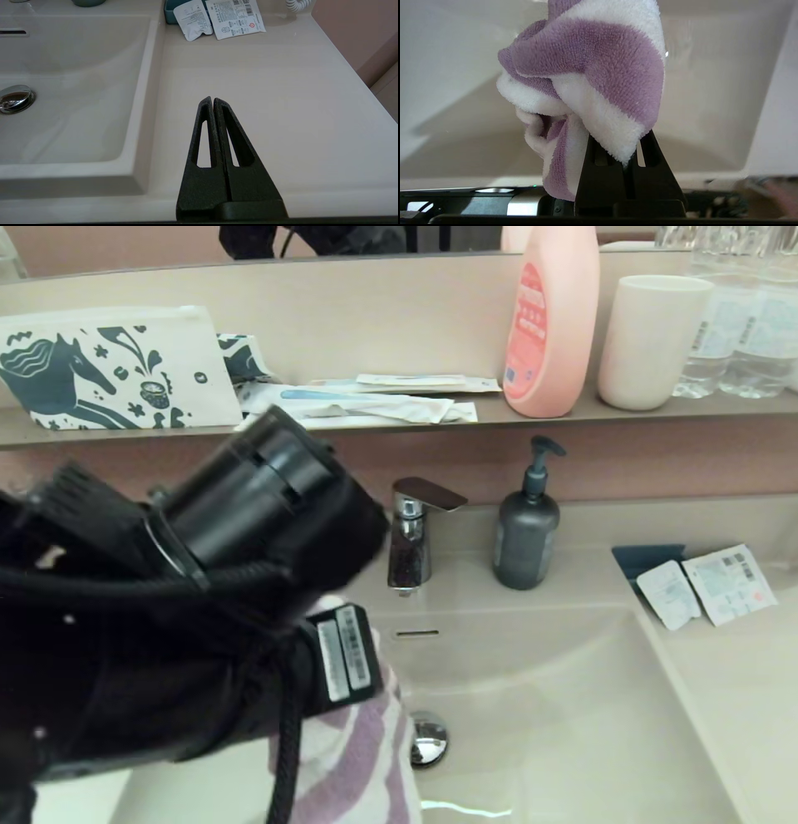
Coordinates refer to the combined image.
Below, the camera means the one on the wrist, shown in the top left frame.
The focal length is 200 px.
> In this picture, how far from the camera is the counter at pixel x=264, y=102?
0.33 meters
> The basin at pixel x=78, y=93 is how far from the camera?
0.41 meters
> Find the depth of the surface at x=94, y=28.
0.40 meters
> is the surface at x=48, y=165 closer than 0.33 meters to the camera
yes
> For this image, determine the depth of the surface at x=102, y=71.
0.44 meters
